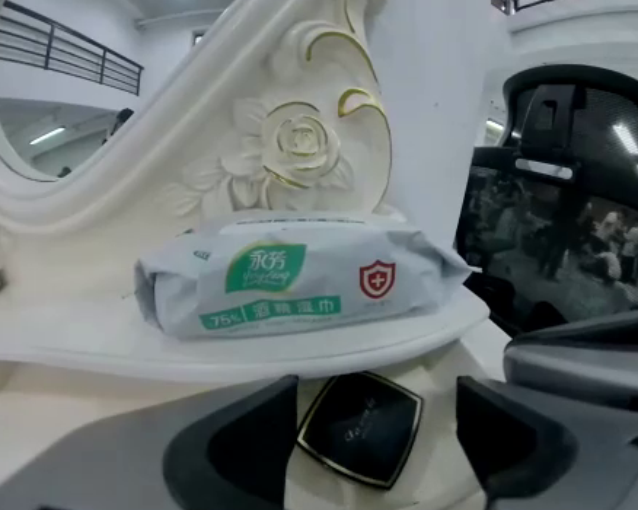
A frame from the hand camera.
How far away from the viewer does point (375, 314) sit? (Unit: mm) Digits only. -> 112
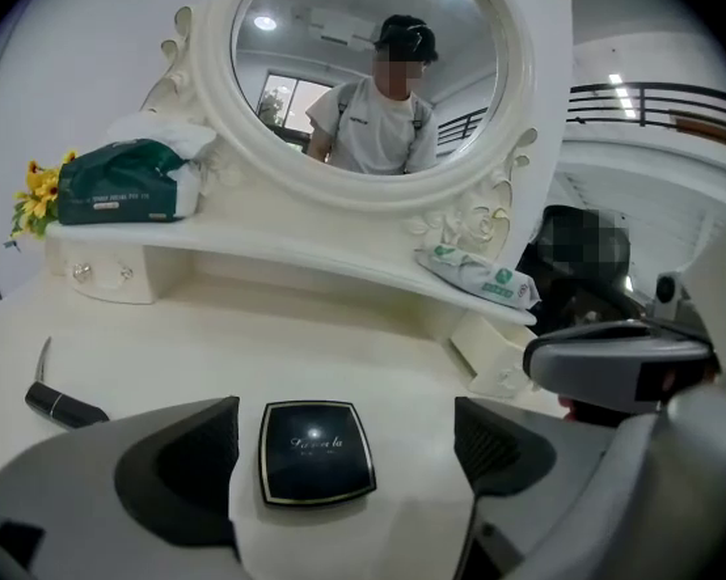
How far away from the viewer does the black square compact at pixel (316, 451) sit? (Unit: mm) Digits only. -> 92
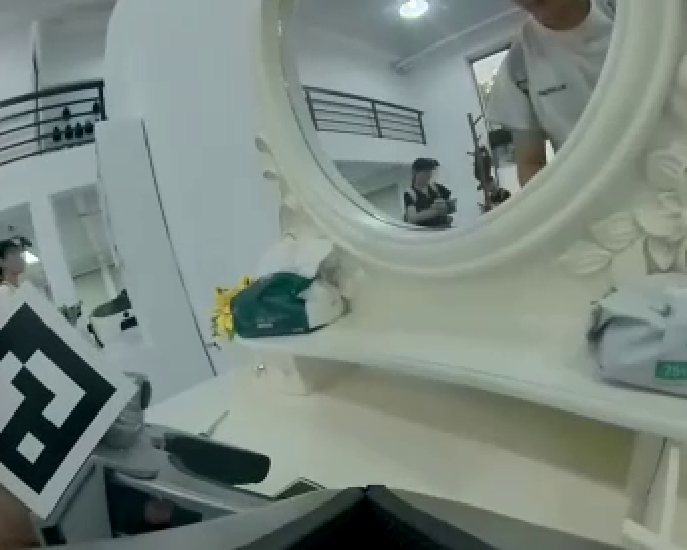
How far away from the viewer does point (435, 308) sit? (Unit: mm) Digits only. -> 342
